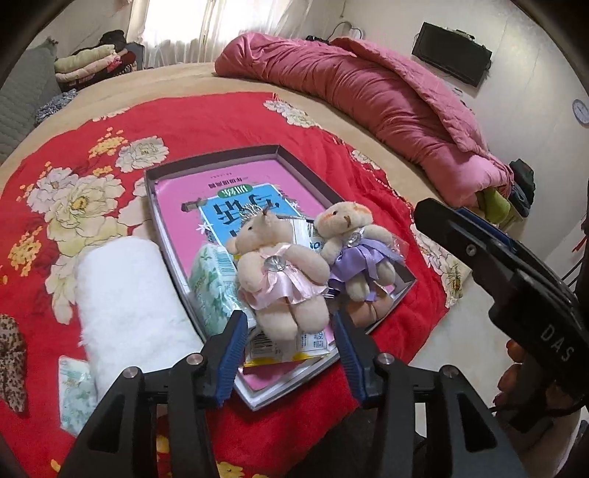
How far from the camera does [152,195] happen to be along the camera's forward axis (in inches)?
9.33

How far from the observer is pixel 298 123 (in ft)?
1.666

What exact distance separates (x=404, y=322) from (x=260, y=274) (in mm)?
181

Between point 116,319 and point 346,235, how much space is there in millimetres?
195

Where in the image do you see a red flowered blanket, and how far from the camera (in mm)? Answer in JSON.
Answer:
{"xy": [206, 121], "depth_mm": 422}

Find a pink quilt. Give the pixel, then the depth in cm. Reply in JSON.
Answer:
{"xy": [376, 99], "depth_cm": 54.0}

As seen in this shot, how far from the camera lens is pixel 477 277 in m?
0.073

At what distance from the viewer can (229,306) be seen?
146 millimetres

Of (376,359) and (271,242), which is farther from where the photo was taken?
(271,242)

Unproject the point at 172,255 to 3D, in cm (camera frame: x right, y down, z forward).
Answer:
(-12.6, -0.2, 21.4)

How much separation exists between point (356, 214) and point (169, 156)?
1.098 feet

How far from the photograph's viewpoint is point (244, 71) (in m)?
0.752

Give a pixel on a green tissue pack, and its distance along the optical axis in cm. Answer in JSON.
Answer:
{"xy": [212, 279], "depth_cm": 15.6}

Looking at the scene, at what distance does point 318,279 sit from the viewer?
156 millimetres

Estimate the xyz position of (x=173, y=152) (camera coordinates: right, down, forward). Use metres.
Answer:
(-0.215, -0.189, 0.338)

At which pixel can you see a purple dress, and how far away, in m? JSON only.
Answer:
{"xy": [353, 246], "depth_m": 0.191}

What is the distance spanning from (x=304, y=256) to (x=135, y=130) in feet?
1.618

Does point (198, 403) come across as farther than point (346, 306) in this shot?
No

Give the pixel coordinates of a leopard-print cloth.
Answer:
(11, 360)

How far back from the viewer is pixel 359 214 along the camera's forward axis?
0.204m

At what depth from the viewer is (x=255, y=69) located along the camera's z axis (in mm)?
736

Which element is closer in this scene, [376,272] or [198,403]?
[198,403]

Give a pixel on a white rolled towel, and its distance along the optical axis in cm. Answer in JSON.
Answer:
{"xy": [125, 302], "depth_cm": 11.3}
